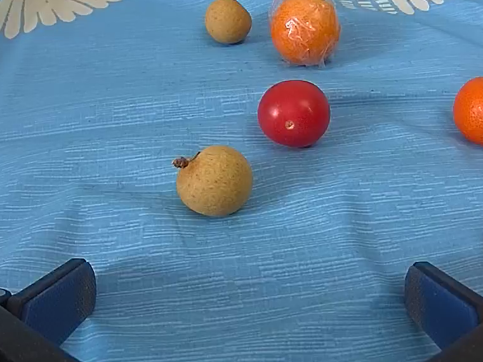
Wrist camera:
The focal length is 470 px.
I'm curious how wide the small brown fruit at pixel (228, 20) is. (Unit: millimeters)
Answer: Close to 29 mm.
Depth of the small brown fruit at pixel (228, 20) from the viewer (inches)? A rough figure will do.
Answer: Depth: 10 in.
